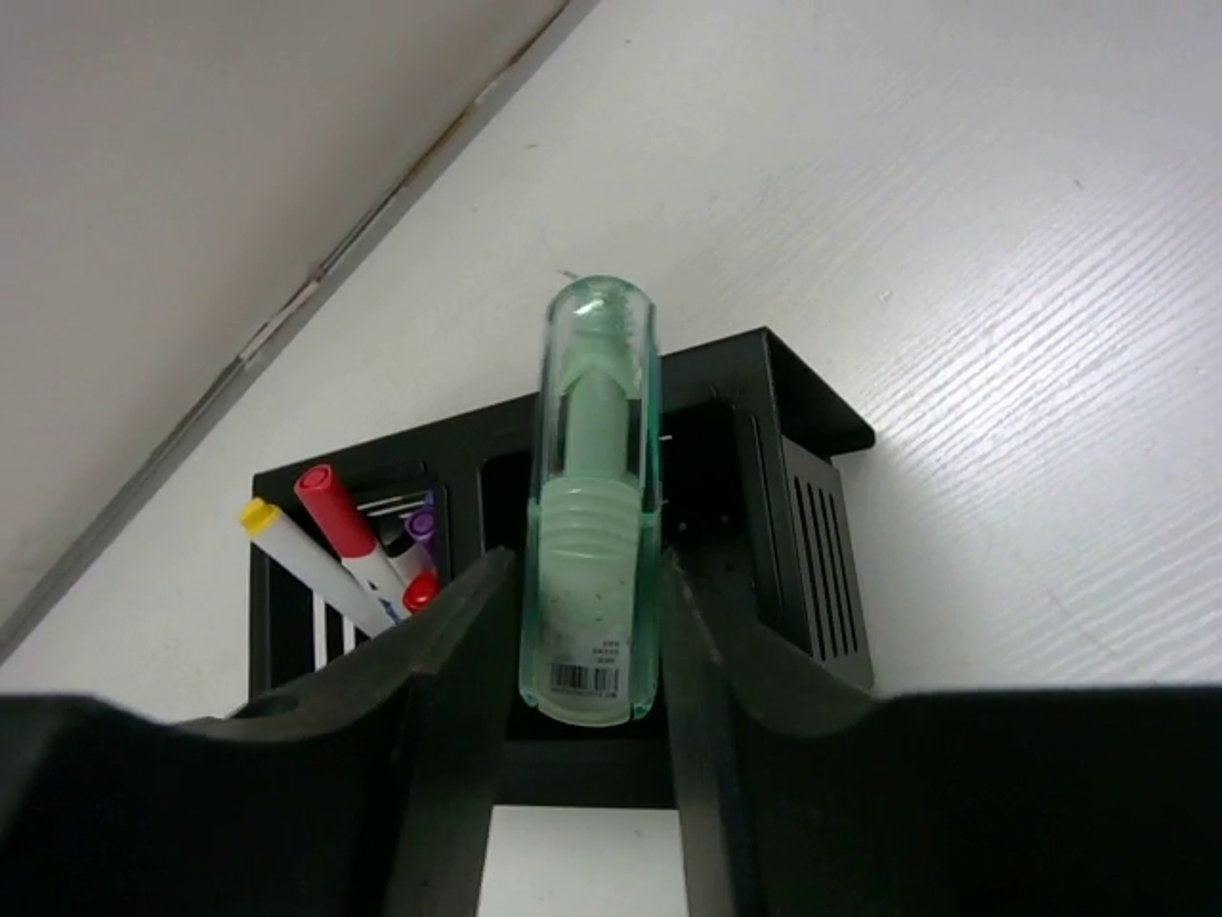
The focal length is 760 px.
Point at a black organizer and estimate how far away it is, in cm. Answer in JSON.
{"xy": [802, 516], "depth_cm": 18.2}
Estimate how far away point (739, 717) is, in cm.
6.9
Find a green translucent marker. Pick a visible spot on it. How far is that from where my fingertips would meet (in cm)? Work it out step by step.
Where the fingertips would meet: pixel (588, 561), depth ≈ 14.9 cm
Green translucent marker: pixel (594, 442), depth ≈ 14.0 cm
Forward = object depth - fingertip depth = 14.0 - 14.9 = -0.9 cm
Right of the fingertips ≈ 0.2 cm
Down from the fingertips ≈ -2.3 cm
Distance = √(forward² + right² + down²) = √((-0.9)² + 0.2² + (-2.3)²) = 2.5 cm
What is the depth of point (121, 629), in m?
0.52
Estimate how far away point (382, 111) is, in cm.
43.1
